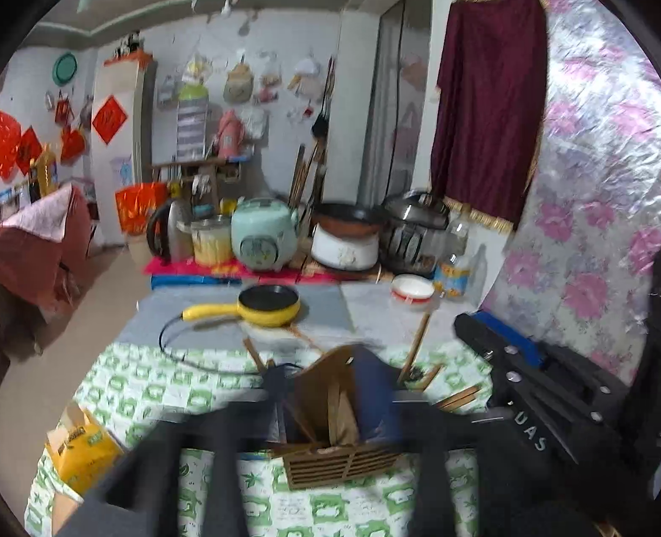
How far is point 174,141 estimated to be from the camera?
70.56 inches

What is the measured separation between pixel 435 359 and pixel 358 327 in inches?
7.74

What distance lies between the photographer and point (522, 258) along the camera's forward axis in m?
0.551

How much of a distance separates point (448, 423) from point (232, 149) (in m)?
1.991

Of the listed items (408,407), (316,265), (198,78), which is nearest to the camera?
(408,407)

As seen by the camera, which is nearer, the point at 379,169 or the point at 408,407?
the point at 408,407

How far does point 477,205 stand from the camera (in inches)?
29.90

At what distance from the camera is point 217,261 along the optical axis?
82.5cm

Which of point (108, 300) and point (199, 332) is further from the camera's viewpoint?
point (108, 300)

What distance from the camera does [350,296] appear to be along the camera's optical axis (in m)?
0.732

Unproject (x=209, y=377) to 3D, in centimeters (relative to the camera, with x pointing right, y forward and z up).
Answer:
(-21.6, 39.8, -19.1)

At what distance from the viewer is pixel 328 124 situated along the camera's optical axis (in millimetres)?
1940

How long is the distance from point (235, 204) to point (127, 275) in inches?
39.74

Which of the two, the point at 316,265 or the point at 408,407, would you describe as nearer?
the point at 408,407

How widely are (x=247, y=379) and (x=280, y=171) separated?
2.072m

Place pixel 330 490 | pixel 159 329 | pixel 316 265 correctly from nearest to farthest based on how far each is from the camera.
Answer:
1. pixel 330 490
2. pixel 159 329
3. pixel 316 265

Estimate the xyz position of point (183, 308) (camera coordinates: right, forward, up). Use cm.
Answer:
(-38.9, 60.6, -10.3)

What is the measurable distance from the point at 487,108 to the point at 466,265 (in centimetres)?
54.7

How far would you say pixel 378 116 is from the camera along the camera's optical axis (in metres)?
1.923

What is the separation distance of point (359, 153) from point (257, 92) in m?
1.025

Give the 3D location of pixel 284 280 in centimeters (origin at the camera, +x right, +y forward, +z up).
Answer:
(-14.0, 79.1, -3.8)

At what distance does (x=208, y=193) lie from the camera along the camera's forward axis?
1687mm

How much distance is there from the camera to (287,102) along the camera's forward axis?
1.860m
